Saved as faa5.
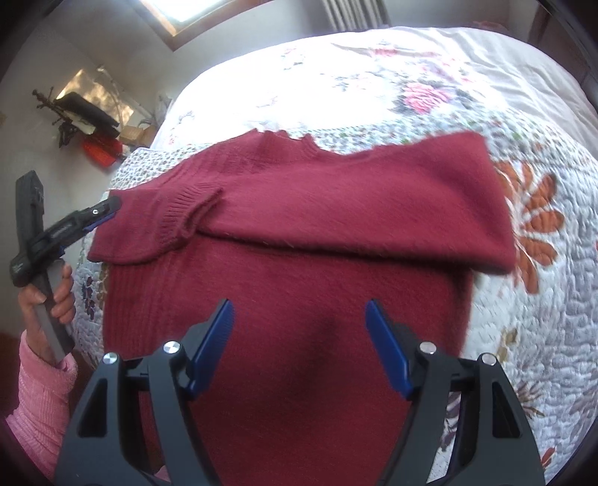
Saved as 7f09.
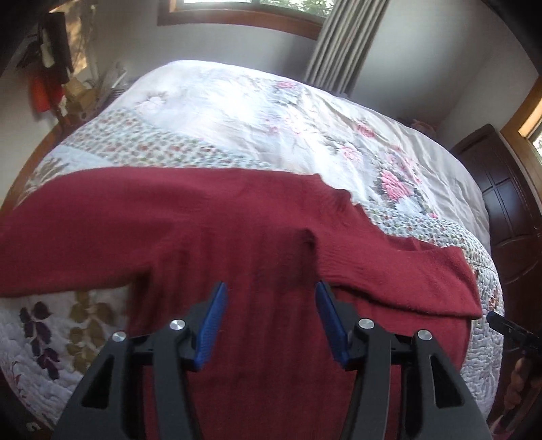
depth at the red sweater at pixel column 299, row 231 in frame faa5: 173 mm.
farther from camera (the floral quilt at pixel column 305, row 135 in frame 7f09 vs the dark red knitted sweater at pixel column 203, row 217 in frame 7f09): The floral quilt.
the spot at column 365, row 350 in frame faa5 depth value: 134 mm.
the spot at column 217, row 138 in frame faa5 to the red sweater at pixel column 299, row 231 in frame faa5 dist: 687 mm.
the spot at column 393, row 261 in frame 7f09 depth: 258 mm.
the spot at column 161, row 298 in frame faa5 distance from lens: 220 mm.
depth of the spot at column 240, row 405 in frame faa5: 142 mm.
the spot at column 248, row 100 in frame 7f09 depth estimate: 714 mm.
